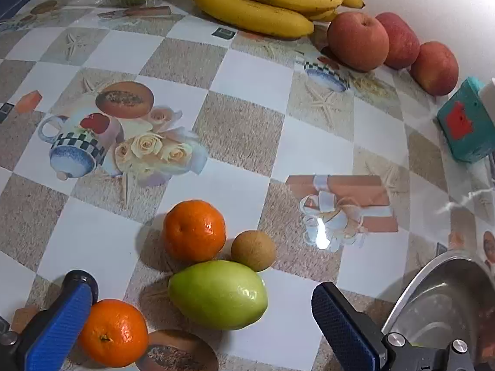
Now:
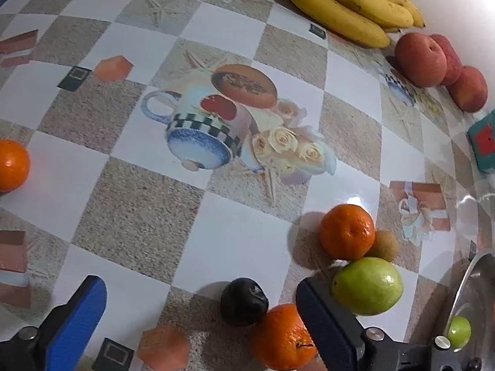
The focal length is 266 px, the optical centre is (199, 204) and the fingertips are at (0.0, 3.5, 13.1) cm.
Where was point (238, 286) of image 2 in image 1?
[68, 276]
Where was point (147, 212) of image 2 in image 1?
[27, 214]
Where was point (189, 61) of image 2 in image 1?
[83, 87]
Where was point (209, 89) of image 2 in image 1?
[92, 109]
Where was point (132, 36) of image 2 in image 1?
[48, 72]
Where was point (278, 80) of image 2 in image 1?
[158, 88]
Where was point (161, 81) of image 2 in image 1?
[57, 108]
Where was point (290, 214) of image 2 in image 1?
[142, 215]
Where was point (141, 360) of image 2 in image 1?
[14, 333]
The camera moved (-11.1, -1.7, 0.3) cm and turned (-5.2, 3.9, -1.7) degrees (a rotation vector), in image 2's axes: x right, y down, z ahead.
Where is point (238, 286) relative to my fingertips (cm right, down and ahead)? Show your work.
In image 1: (68, 276)
Lens distortion: too large to triangulate
Depth ≈ 13.7 cm
Right of the camera ≈ 2.1 cm
Down from the camera ≈ 4.4 cm
From the fingertips = (right, down, depth) - fingertips = (2.1, 4.4, 13.7) - (0.0, 3.5, 13.1) = (2.1, 0.9, 0.6) cm
Between the fingers? maybe
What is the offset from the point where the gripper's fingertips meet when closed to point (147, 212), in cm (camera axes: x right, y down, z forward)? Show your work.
In image 1: (27, 214)
Lens distortion: too large to triangulate
Depth ≈ 16.0 cm
Right of the camera = (x - centre x) × depth / focal length = (147 - 199) × 16.0 / 266 = -3.1 cm
Down from the camera = (y - centre y) × depth / focal length = (212 - 204) × 16.0 / 266 = 0.5 cm
From the fingertips = (right, down, depth) - fingertips = (-3.1, 0.5, 16.0) - (0.0, 3.5, 13.1) = (-3.1, -3.0, 2.9) cm
Between the fingers? no
